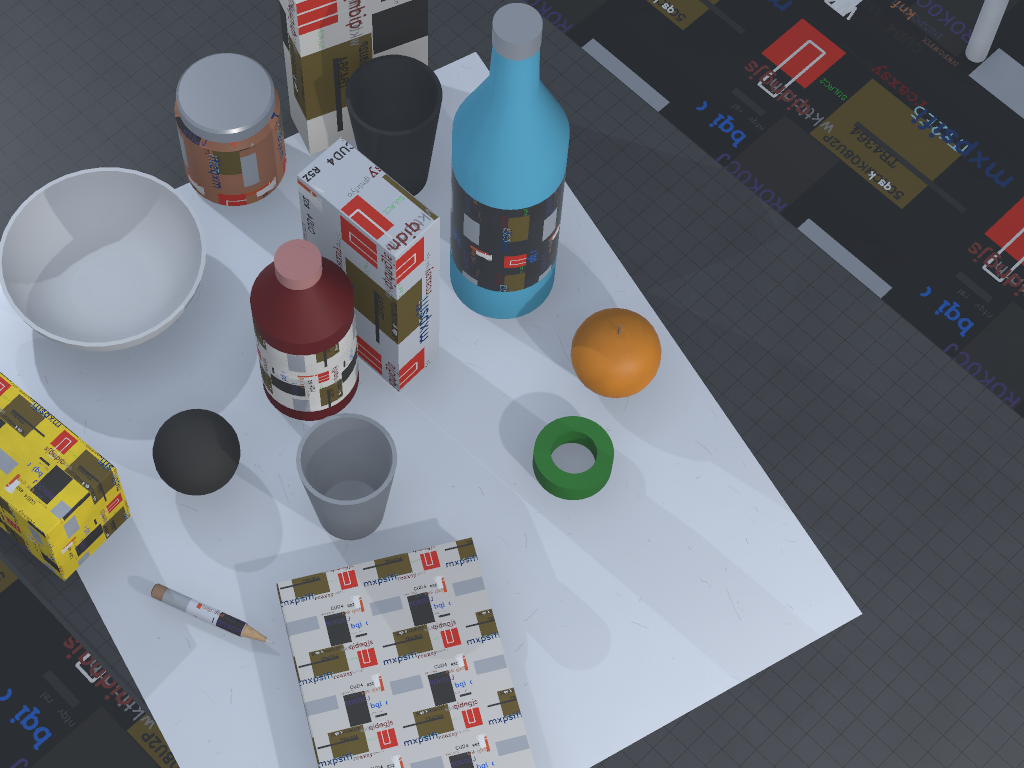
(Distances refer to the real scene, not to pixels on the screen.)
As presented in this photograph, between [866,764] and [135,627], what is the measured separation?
48.8 centimetres

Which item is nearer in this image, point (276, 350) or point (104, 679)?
point (276, 350)

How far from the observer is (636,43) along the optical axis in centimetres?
273.3

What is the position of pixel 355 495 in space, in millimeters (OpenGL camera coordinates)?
(-107, -76, -1441)

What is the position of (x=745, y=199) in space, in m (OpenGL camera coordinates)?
(0.173, 0.137, -1.563)

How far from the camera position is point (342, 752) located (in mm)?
1345

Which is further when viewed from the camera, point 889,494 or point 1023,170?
point 1023,170

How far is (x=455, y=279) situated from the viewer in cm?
150.2

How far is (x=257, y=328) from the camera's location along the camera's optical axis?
138.2 cm

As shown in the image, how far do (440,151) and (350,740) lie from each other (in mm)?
462

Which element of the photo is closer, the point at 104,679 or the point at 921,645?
the point at 921,645

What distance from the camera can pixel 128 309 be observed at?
1.499 m

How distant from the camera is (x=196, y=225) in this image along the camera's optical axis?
1.478 m

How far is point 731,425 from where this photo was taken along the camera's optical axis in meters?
1.479

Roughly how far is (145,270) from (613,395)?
1.147 ft

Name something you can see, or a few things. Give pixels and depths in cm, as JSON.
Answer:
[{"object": "jar", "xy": [230, 129], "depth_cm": 145.9}, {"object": "pen", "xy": [206, 613], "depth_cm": 139.3}]

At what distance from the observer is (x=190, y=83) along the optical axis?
4.838 ft

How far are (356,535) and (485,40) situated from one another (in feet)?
1.394
